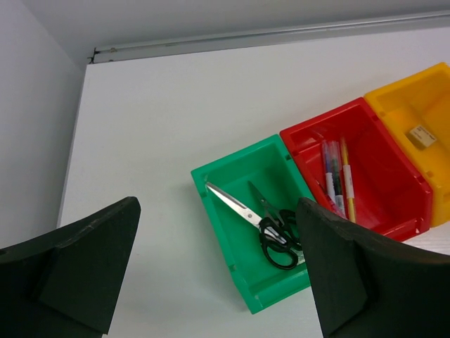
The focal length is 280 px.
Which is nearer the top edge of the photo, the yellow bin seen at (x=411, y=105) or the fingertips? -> the yellow bin seen at (x=411, y=105)
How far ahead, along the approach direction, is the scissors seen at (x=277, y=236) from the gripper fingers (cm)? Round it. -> roughly 7 centimeters
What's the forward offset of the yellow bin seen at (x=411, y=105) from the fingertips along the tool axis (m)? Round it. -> roughly 0.24 meters
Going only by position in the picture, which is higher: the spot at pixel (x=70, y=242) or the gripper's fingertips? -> the gripper's fingertips
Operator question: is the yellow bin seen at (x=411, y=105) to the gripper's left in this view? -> no
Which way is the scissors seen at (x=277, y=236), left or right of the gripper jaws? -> right
